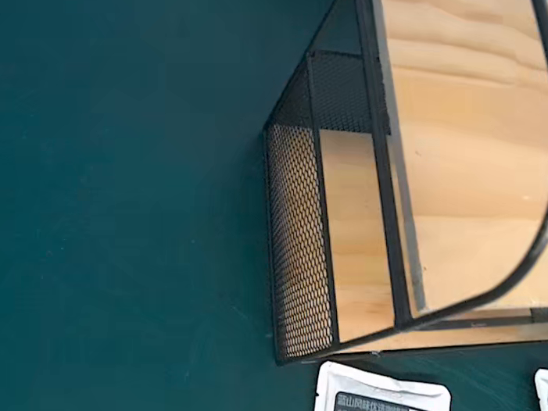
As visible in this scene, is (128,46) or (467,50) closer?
(467,50)

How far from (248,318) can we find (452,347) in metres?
0.150

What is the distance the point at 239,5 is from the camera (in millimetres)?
391

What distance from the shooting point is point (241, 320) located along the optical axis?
0.337 meters

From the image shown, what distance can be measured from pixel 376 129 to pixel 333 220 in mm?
155

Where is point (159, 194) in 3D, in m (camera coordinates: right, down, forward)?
(-0.072, -0.007, 0.341)

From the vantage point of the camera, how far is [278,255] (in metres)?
0.345

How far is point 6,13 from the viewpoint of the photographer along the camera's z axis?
1.123 ft

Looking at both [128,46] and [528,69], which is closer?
[528,69]

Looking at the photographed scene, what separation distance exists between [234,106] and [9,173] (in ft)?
0.476

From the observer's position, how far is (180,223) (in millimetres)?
341

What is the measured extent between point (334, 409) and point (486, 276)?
17.2 centimetres

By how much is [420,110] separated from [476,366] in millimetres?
239

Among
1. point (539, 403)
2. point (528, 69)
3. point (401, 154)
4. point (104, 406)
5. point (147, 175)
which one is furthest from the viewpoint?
point (539, 403)

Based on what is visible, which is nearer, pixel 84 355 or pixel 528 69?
pixel 528 69

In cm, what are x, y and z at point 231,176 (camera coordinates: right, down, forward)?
(-2.7, -1.9, 35.7)

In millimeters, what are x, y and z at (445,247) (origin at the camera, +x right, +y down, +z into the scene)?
(66, 15, 197)

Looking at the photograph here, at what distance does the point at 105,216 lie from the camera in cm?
32.9

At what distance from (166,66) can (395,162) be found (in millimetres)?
213

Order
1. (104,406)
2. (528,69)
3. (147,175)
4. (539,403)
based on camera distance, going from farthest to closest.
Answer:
(539,403), (147,175), (104,406), (528,69)

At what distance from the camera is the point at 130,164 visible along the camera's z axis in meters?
0.341

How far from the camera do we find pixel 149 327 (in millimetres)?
322

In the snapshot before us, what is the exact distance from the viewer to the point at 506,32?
0.232 meters
